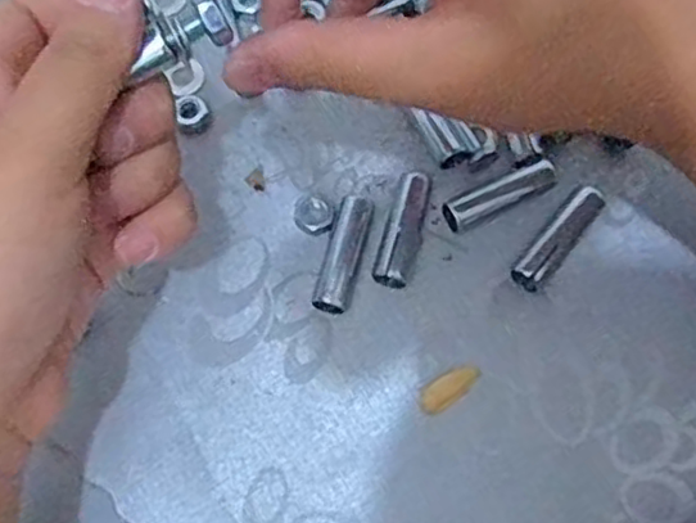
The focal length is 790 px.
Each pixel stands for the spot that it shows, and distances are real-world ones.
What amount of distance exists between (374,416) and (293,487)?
0.03 metres

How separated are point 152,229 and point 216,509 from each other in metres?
0.09

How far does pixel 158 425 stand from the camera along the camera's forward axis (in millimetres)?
249

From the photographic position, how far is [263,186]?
0.28 metres

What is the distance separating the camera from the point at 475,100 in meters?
0.19

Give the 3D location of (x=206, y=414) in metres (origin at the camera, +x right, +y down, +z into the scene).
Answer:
(-0.045, 0.048, 0.251)

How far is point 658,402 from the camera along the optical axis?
25.4cm

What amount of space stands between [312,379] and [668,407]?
0.364 ft

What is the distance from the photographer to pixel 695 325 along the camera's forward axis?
0.863 feet

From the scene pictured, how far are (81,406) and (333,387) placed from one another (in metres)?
0.08

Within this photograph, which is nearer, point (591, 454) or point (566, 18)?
point (566, 18)

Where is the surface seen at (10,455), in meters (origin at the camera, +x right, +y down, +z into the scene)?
(-0.077, 0.044, 0.181)

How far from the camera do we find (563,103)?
0.19 meters

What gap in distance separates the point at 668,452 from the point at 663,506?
1.6 centimetres

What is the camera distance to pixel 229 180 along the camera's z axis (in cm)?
27.8

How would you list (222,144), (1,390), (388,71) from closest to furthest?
(1,390), (388,71), (222,144)

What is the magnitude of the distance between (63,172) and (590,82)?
124 millimetres

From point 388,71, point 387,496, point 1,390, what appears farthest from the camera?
point 387,496

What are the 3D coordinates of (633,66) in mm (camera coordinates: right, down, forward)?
(67, -46, 187)

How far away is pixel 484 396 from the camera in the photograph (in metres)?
0.25

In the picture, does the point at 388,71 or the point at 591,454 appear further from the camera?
the point at 591,454

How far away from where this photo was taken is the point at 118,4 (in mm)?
178

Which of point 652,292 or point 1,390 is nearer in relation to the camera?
point 1,390
